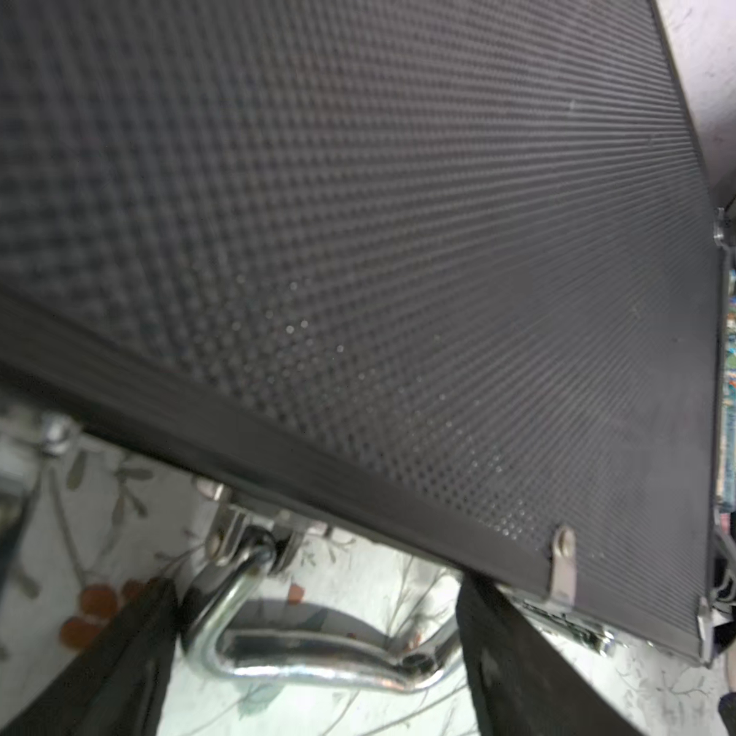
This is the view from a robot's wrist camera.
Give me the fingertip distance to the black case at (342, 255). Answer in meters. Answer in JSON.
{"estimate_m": 0.074}
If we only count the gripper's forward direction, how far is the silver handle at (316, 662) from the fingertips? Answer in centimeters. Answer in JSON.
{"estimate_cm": 0.5}
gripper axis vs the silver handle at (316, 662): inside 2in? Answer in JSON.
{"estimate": true}
